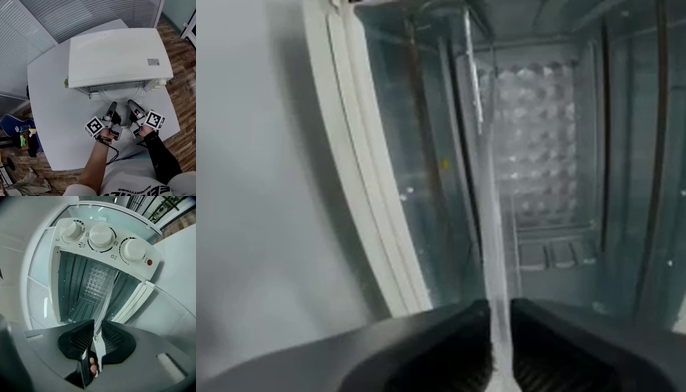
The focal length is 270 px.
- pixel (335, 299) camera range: 16 cm
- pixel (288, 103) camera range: 13 cm
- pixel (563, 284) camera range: 33 cm
